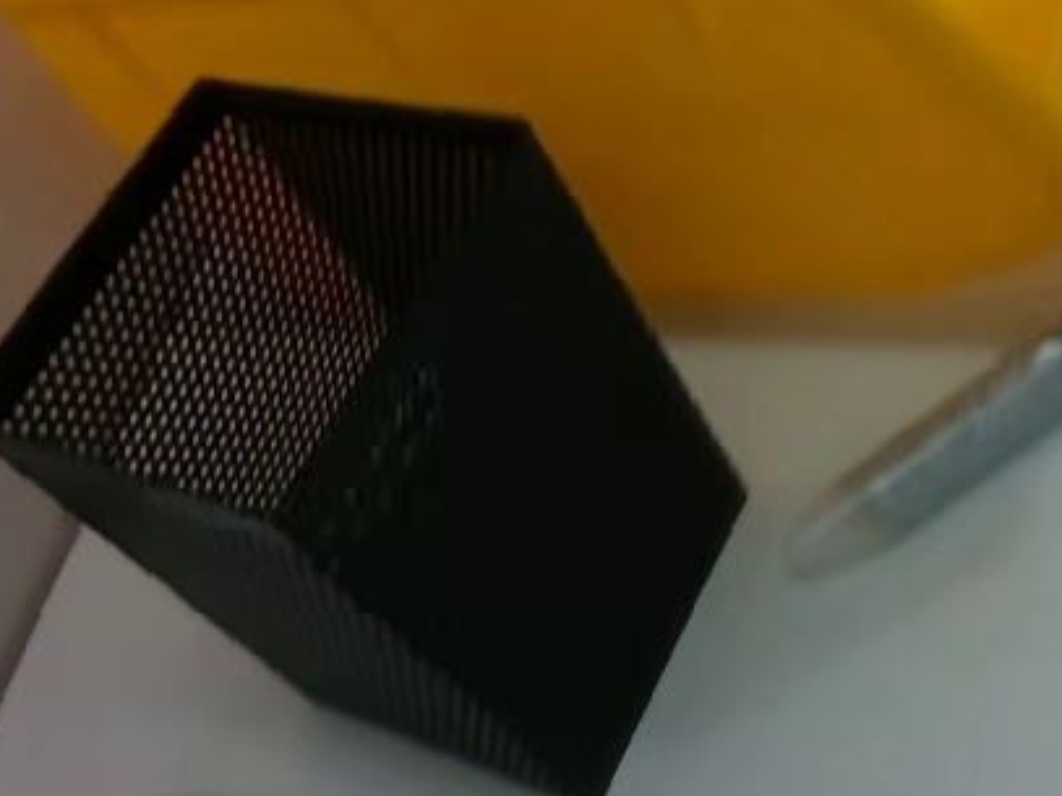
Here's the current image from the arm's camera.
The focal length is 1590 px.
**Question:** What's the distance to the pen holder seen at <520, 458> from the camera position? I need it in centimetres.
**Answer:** 24.8 centimetres

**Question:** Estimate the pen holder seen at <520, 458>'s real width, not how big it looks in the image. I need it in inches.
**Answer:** 5.0 inches

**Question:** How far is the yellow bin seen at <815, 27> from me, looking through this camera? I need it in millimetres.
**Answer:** 257 millimetres

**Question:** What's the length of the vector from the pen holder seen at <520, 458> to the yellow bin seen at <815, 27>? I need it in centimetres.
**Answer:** 8.4 centimetres

